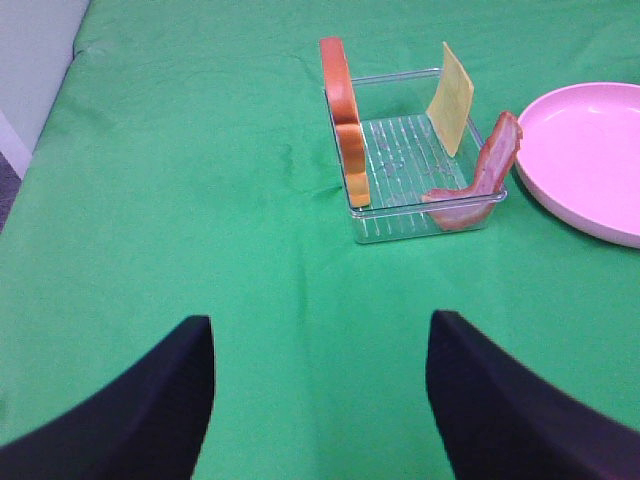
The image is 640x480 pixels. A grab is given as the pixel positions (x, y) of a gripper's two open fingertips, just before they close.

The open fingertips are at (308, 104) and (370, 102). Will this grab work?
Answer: Yes

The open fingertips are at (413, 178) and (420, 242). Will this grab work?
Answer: Yes

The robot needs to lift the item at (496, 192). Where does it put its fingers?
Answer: [[418, 139], [527, 148]]

